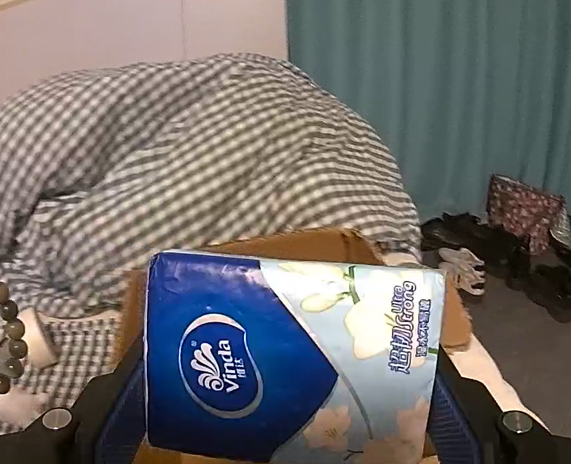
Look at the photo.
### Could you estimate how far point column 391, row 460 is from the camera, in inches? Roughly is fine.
About 4 in

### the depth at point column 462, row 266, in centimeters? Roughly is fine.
About 151 cm

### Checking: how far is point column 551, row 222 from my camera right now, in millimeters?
About 1618 mm

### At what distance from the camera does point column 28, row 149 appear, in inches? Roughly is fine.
About 19 in

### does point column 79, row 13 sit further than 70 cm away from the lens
Yes

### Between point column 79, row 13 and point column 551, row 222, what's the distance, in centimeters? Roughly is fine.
About 207 cm

